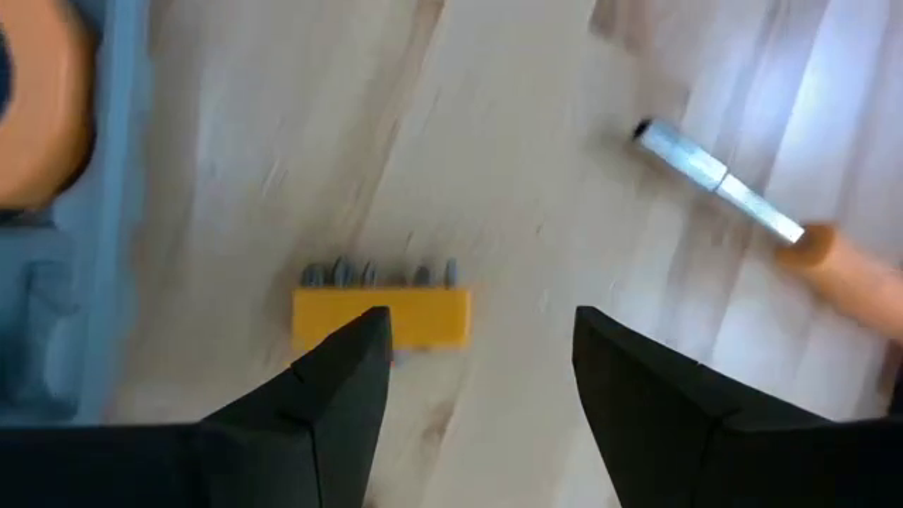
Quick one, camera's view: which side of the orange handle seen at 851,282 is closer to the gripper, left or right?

Left

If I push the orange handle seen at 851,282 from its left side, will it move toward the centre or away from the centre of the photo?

Away from the centre

